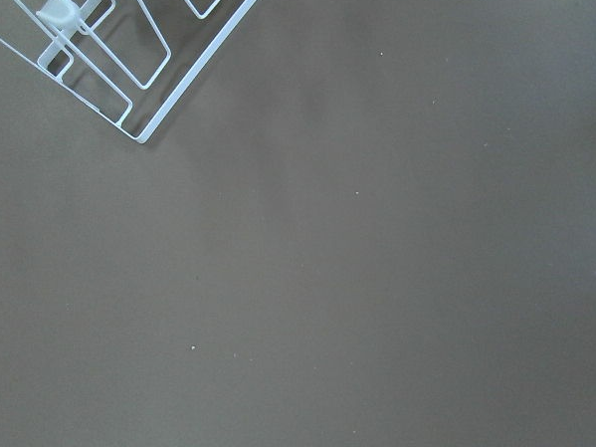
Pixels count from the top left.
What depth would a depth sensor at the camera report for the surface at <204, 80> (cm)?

Approx. 44.3 cm.

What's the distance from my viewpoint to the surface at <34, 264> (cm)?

Approx. 43.6 cm.

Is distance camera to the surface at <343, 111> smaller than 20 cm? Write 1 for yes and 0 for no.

0

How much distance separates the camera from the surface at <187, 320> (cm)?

Approx. 41.9 cm.

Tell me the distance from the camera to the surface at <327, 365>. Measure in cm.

Approx. 40.5 cm.

